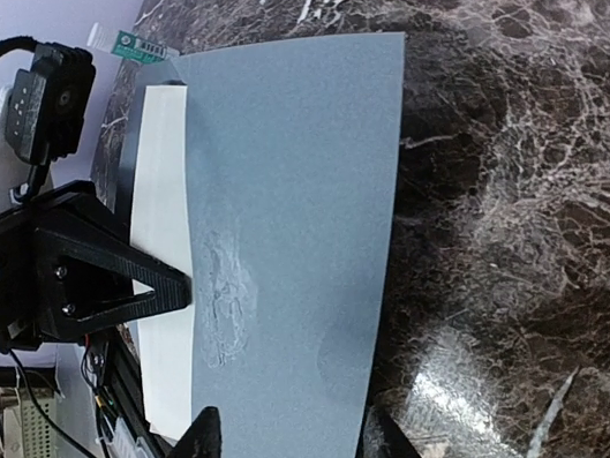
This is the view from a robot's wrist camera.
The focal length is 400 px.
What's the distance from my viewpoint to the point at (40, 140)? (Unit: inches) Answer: Around 5.7 inches.
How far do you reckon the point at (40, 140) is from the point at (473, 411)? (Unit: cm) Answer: Around 20.6 centimetres.
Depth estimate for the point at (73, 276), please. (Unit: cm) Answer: Around 16.8 centimetres.
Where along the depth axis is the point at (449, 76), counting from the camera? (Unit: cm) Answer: Around 14.6 centimetres.
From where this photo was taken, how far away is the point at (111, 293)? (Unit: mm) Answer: Around 188 millimetres.
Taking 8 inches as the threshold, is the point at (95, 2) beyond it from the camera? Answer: Yes.
